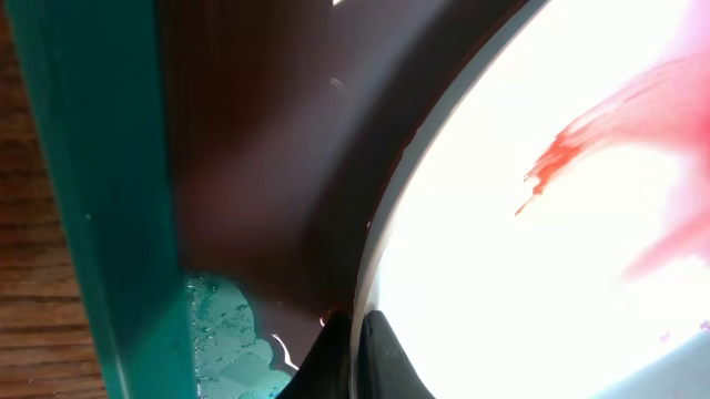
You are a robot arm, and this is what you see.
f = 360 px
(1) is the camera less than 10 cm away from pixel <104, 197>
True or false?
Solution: True.
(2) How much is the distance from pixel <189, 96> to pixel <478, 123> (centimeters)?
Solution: About 5.7 cm.
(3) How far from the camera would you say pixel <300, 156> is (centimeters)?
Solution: 7.4 cm from the camera.
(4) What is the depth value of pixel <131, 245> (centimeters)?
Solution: It's 7.5 cm away.
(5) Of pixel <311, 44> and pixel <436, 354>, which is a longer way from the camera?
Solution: Pixel <436, 354> is the more distant one.
